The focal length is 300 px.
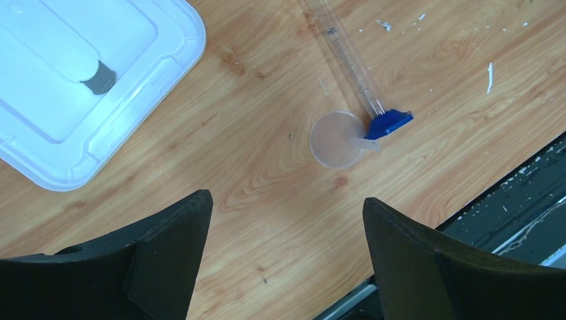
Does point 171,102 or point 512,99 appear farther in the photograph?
point 512,99

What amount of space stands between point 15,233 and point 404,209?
0.409 meters

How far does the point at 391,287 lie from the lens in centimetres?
10.7

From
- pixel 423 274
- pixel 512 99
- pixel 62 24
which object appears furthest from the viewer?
pixel 512 99

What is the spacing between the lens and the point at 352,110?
12.58 inches

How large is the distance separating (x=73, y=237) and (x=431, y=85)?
1.353 ft

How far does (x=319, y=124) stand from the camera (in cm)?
31.7

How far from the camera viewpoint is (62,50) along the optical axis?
28.0 cm

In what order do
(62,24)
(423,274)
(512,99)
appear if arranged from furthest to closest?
1. (512,99)
2. (62,24)
3. (423,274)

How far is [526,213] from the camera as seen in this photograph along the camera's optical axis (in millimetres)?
355

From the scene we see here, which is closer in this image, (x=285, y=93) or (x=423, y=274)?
(x=423, y=274)

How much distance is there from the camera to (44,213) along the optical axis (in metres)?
0.296

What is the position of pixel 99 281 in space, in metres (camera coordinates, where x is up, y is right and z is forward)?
(-0.026, -0.039, 0.063)

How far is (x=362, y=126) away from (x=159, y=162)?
0.710ft

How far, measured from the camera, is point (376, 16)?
1.022 feet

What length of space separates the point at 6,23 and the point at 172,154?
185mm

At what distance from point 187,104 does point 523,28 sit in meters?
0.382

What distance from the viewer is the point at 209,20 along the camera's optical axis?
294 millimetres

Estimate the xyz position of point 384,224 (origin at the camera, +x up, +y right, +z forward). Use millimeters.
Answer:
(-26, 40, 117)

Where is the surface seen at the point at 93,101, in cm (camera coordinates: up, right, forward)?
(5.6, -18.3, 28.7)

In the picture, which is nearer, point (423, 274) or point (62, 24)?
point (423, 274)

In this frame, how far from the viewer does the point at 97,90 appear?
286 mm

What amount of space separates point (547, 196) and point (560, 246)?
6.8cm
